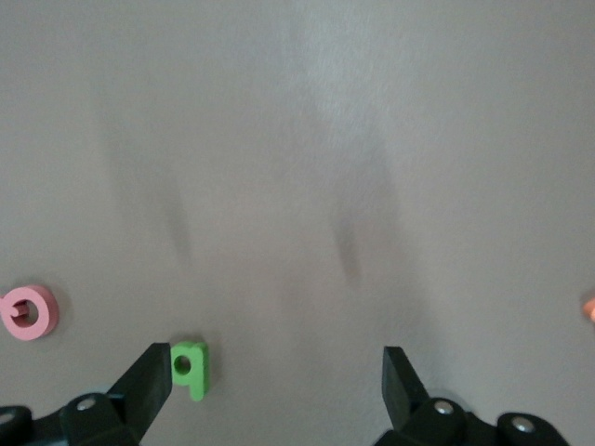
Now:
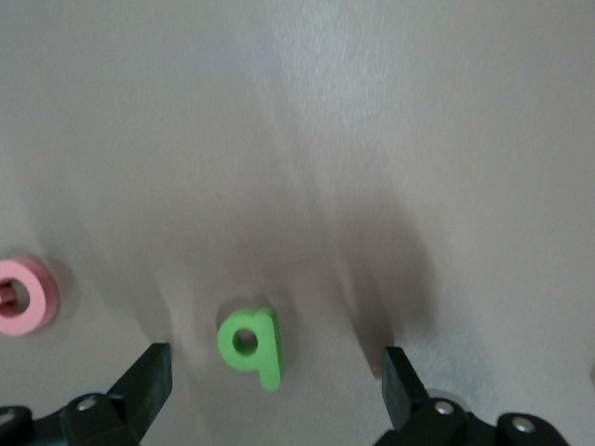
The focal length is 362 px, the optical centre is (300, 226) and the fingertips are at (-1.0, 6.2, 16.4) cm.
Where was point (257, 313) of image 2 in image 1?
[193, 346]
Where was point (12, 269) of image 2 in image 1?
[28, 294]
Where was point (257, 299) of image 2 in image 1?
[196, 335]
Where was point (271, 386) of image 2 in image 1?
[197, 398]
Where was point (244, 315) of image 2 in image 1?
[184, 346]
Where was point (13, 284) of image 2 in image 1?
[27, 303]
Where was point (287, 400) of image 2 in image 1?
[209, 409]
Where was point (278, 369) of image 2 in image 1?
[203, 386]
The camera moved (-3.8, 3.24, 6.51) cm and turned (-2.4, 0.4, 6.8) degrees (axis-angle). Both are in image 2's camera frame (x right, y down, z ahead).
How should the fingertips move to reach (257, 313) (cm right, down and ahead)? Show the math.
Match in image 1: (193, 346)
Lens distortion: small
Without the rotation = (193, 346) rotated by (2.4, -0.4, -6.8) degrees = (206, 341)
Parallax in x = 206 - 257 = -51 px
Pixels from centre = 206 - 300 = -94 px
Depth = (focal length * move right - pixels from centre * move ahead) / parallax = (362 * (-3.8) - (-94) * 6.51) / (-51) = (-1375.6 - (-611.94)) / (-51) = -763.66 / (-51) = 15.0 cm
Right of the camera = (x - centre x) * depth / focal length = (257 - 300) * 15.0 / 362 = -1.8 cm
Down from the camera = (y - centre y) * depth / focal length = (313 - 226) * 15.0 / 362 = 3.6 cm
From the fingertips = (right, down, depth) - fingertips = (-1.8, 3.6, 15.0) - (-1.0, 6.2, 16.4) = (-0.8, -2.6, -1.4) cm
If I closed now, would that point be between the fingertips? no
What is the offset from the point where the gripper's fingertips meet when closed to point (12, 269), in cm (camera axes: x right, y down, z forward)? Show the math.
Match in image 1: (28, 294)
Lens distortion: small
Without the rotation = (28, 294) rotated by (2.4, -0.4, -6.8) degrees = (36, 310)
Parallax in y = 310 - 269 = 41 px
Pixels from centre = 310 - 226 = 84 px
Depth = (focal length * move down - pixels from centre * move ahead) / parallax = (362 * 3.24 - 84 * 6.51) / 41 = (1172.88 - 546.84) / 41 = 626.04 / 41 = 15.3 cm
Right of the camera ≈ -12.4 cm
Down from the camera ≈ 1.8 cm
From the fingertips = (right, down, depth) - fingertips = (-12.4, 1.8, 15.3) - (-1.0, 6.2, 16.4) = (-11.4, -4.4, -1.1) cm
If I closed now, would that point be between the fingertips? no
